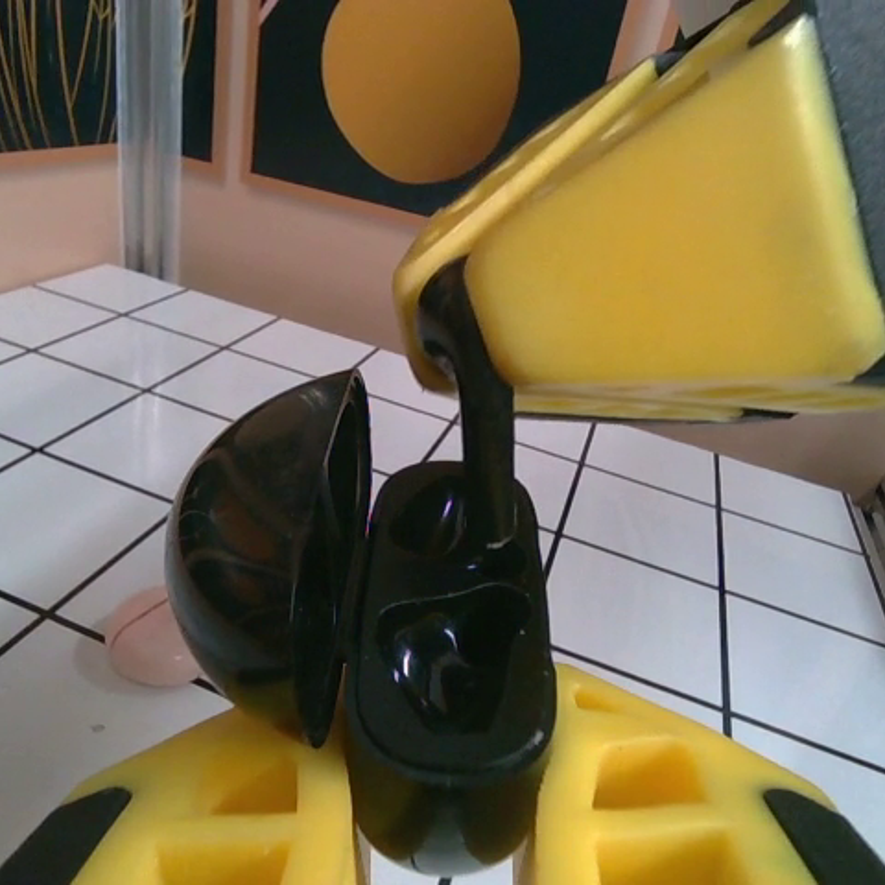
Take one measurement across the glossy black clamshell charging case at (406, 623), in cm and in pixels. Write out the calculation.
Real span ~ 4.4 cm
Opposite edges: (221, 434), (543, 764)
Span in pixels = sqrt((543 - 221)**2 + (764 - 434)**2) = 461 px
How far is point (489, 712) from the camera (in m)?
0.07
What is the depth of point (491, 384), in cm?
7.7
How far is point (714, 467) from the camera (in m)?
0.57
